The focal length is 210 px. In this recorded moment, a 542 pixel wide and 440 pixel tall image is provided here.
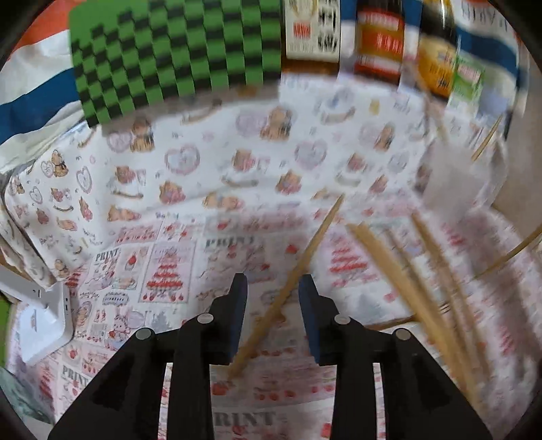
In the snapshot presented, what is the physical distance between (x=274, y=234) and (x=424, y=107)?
246mm

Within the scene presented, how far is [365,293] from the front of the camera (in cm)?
16.0

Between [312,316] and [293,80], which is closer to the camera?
[312,316]

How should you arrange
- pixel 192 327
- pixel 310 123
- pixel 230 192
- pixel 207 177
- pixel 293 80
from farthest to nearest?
pixel 230 192
pixel 207 177
pixel 310 123
pixel 293 80
pixel 192 327

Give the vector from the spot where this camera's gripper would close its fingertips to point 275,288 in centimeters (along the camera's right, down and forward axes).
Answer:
(0.5, 1.8, 4.0)

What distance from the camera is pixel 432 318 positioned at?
127mm

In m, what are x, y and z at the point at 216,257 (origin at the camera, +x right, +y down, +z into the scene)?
(-0.051, 0.030, 0.196)

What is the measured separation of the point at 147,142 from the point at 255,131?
10.5 centimetres

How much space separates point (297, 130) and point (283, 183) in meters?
0.06

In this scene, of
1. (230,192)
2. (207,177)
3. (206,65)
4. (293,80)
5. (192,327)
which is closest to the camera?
(192,327)

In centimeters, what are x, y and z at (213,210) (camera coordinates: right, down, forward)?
(-6.6, -1.8, 23.9)

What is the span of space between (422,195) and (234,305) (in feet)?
1.04

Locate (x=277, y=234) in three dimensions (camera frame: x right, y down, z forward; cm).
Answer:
(0.8, 0.8, 21.5)

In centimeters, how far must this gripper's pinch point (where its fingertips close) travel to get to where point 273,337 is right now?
4.9

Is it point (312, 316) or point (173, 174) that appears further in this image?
point (173, 174)

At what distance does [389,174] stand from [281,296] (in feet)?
0.70

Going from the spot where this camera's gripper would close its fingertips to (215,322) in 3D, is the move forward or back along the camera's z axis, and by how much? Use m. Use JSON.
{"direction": "back", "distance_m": 0.058}

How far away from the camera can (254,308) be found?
157mm

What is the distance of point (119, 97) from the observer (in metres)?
0.11

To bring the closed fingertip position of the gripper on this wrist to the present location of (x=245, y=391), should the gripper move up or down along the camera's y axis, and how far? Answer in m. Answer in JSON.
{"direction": "down", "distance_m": 0.079}

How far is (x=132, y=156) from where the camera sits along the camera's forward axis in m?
0.17

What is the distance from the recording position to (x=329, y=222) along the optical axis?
0.23 metres

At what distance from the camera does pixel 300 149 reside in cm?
20.2

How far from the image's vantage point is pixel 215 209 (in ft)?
0.78

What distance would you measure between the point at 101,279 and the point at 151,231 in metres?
0.09

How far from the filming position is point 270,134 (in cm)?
18.5

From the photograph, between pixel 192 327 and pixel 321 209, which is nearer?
pixel 192 327
